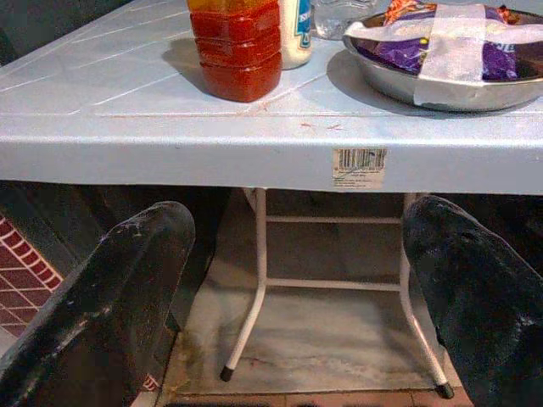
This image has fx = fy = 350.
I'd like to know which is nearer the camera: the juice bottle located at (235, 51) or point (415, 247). Point (415, 247).
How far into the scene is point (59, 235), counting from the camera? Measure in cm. 44.9 cm.
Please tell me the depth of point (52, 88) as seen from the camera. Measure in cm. 31.6 cm.
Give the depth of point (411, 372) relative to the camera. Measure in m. 0.782 m.
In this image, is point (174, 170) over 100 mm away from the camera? Yes.
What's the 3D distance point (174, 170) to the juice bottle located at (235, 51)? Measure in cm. 9.3 cm.
